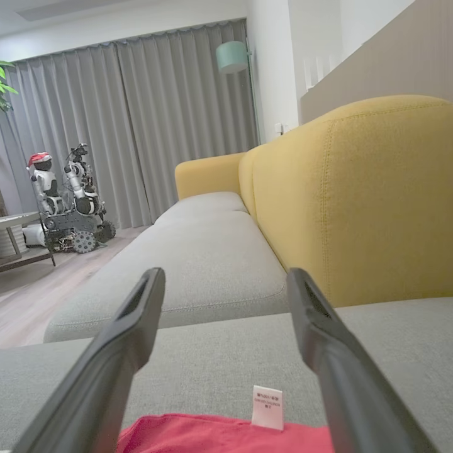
Prompt: If this photo is mirrored horizontally, which side of the white label seen at (267,397) will the yellow backrest seen at (365,181) be on, right or left?
Response: left

Prompt: Would pushing the white label seen at (267,397) to the left, as seen from the camera, move it toward the yellow backrest seen at (365,181)?
Response: no

Prompt: Does the white label seen at (267,397) fail to be farther from the lens than the yellow backrest seen at (365,181)?
Response: yes

Prompt: If a horizontal line sweeps up the photo from its bottom edge, which would it touch first, the yellow backrest seen at (365,181) or the white label seen at (267,397)?
Response: the white label

Prompt: If you slide a sheet of paper up over the printed photo from its bottom edge, which of the white label seen at (267,397) or the yellow backrest seen at (365,181) gets hidden first?
Response: the white label

